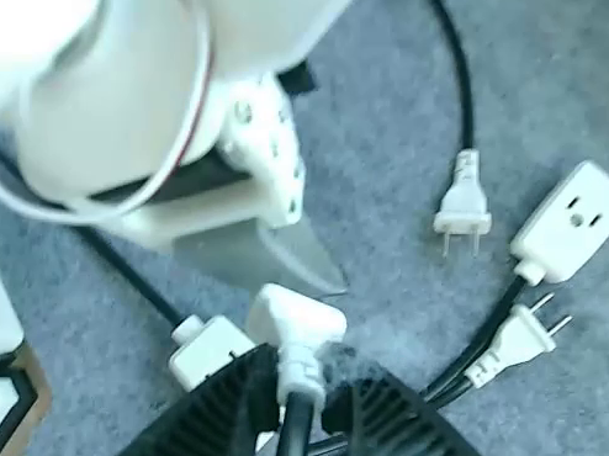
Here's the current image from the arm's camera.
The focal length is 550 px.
Q: What's the distance from my viewpoint to point column 467, row 15? (Unit: metres)
A: 0.274m.
Q: What's the camera's distance to point column 565, row 123? (Unit: metres)
A: 0.264m.
Q: Of the two, point column 36, row 285 and point column 222, row 369, which one is farther back?
A: Point column 36, row 285.
Q: Is the camera more than 0.1m away from point column 444, row 197? Write 1 for yes and 0 for no.
A: 1
Q: Between point column 181, row 444 and point column 111, row 335, which is at greater depth?
A: Point column 111, row 335.
Q: what's the real distance point column 444, row 197 to point column 565, row 123
(Unit: metres)
A: 0.073m.
